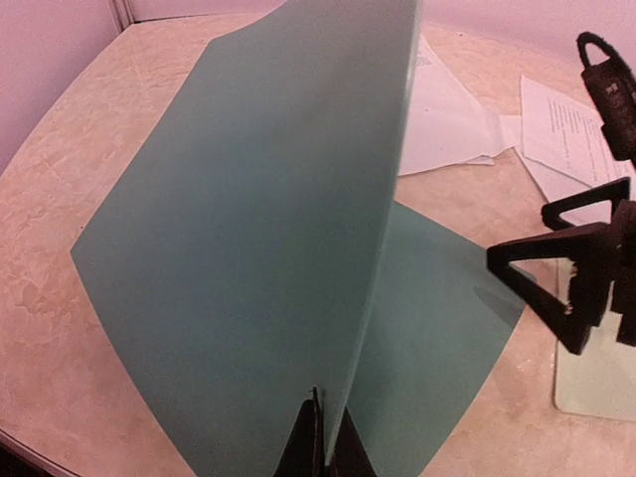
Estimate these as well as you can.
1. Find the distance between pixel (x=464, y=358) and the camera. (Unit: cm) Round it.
23 cm
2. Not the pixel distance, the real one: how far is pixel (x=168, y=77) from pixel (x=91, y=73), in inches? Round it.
7 in
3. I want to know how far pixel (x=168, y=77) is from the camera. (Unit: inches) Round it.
17 in
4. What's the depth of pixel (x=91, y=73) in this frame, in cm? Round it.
46 cm
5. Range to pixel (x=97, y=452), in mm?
191 mm
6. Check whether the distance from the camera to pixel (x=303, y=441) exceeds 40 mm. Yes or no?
yes
